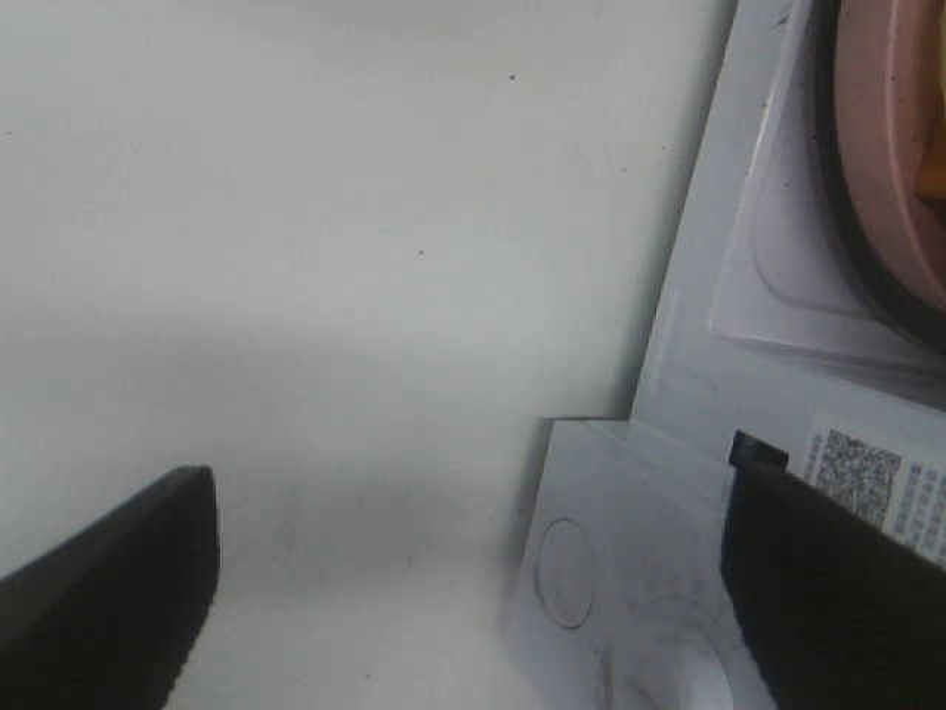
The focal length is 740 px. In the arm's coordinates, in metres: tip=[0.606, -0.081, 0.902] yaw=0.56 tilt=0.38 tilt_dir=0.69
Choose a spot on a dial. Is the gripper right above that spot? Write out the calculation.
Dial: at (649, 673)
Where the gripper would land: (303, 291)
Offset right in the image: about 0.067 m
Offset up in the image: about -0.083 m
Image right, in the arm's axes = (cos(yaw), sin(yaw)) = (cos(0.56), sin(0.56)) = (0.847, 0.531)
Image up, in the arm's axes = (-sin(yaw), cos(yaw)) = (-0.531, 0.847)
Move = offset right * image right + offset up * image up = 0.067 * (0.847, 0.531) + (-0.083) * (-0.531, 0.847) = (0.101, -0.035) m
New position = tip + move = (0.606, -0.081) + (0.101, -0.035) = (0.707, -0.116) m
Distance to move = sqrt(0.101^2 + (-0.035)^2) = 0.107 m
Lined up (within 0.02 m)? 0.107 >= 0.02, so no
